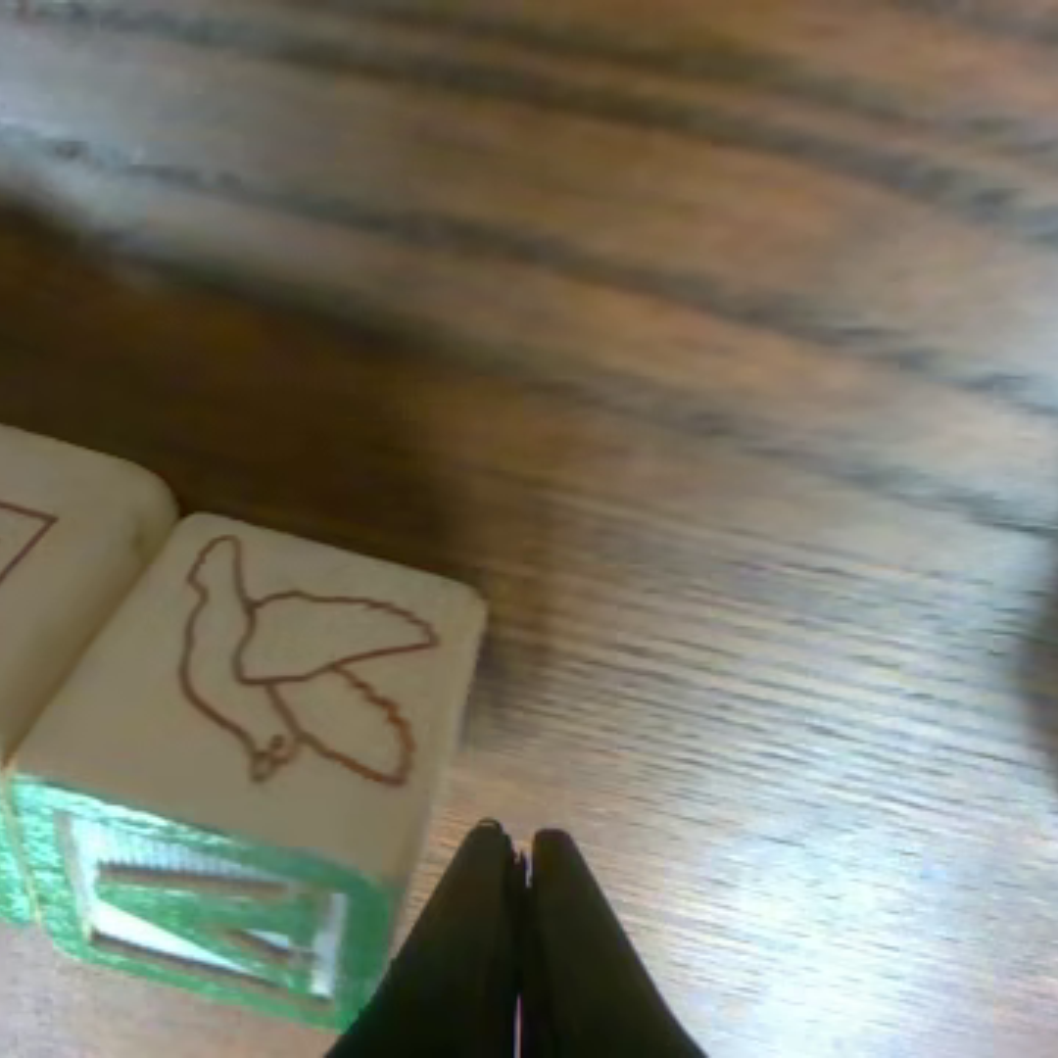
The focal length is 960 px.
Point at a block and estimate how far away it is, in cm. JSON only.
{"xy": [245, 733], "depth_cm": 7.3}
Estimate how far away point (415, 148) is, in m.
0.06
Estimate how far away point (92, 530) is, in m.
0.08
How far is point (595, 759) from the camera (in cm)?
10.2
